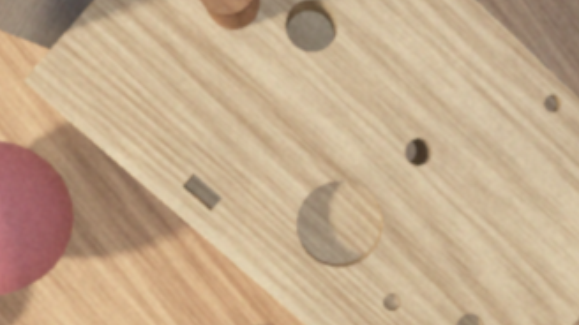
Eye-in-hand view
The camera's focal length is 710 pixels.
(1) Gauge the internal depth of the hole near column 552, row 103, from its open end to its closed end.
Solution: Around 0.6 centimeters.
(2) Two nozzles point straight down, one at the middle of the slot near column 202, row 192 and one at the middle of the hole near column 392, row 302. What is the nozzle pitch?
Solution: Around 8.3 centimeters.
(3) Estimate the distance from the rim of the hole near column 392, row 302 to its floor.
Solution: Around 0.3 centimeters.
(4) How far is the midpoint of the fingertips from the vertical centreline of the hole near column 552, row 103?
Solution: Around 10.8 centimeters.
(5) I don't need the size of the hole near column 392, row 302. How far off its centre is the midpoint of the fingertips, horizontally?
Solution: Around 4.0 centimeters.
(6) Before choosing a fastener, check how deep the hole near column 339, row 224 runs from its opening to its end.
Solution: Around 0.9 centimeters.
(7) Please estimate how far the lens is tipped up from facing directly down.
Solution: Around 2 degrees.
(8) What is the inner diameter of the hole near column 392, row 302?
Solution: Around 0.7 centimeters.
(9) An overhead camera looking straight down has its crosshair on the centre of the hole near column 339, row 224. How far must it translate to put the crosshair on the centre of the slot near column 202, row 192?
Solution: Around 5.2 centimeters.
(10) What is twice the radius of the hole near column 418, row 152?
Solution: Around 1.0 centimeters.
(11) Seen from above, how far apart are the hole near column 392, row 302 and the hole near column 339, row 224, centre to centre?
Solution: Around 3.6 centimeters.
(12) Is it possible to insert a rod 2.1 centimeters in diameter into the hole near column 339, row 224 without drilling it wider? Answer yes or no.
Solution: Yes.
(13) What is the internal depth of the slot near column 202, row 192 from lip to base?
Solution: Around 0.9 centimeters.
